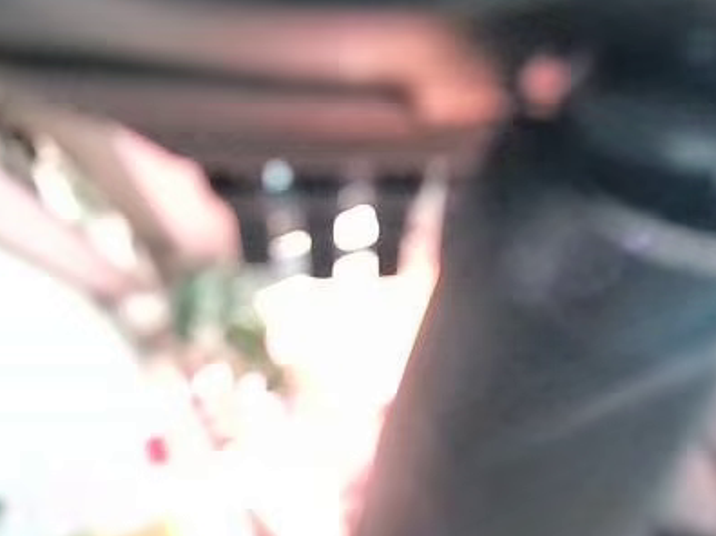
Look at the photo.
Is it the point at (183,107) or the point at (232,191) that's closer to the camera?
The closer one is the point at (183,107).
I want to know how far the point at (214,163) is from the camera. Report lengths in inches.
It's about 3 in away.
whats closer to the camera the point at (657,285) or the point at (385,488)
the point at (657,285)
Judging from the image, how far is the point at (385,488) from the point at (214,163), in inches?
Close to 2 in.
I want to know how far the point at (678,462) is from the camera. Report lengths in inches.
Around 2 in.
The point at (657,285) and the point at (678,462): distance, in inches?
~1 in
Measure the straight-line distance from the point at (183,107) to the point at (232,191). Report lengths in inches.
I get 2 in.
